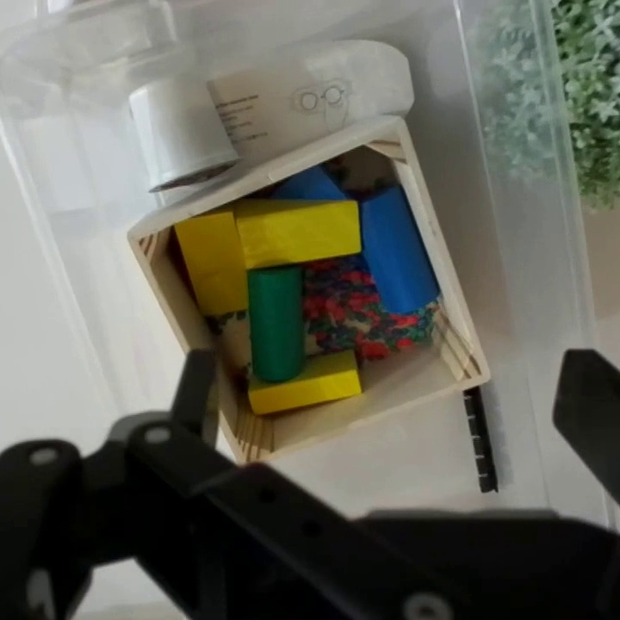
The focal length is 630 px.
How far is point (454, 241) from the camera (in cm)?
35.3
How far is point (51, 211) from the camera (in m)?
0.346
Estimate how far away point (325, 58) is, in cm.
31.9
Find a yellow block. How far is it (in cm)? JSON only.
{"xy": [328, 381], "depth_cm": 33.5}
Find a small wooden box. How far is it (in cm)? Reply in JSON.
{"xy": [439, 368], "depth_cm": 32.6}
